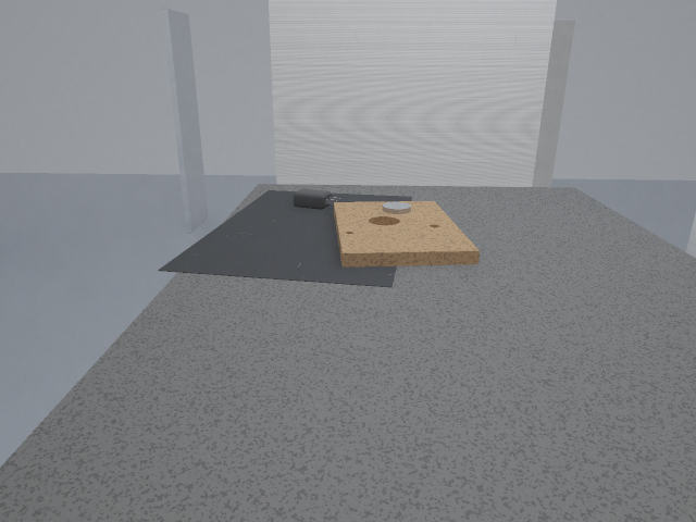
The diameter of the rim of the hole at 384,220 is 3.6 cm.
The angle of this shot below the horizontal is 21°.
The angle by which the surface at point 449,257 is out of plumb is 2°.
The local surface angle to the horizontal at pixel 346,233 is 1°.
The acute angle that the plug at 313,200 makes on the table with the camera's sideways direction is 21°.
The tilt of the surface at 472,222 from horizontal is 0°.
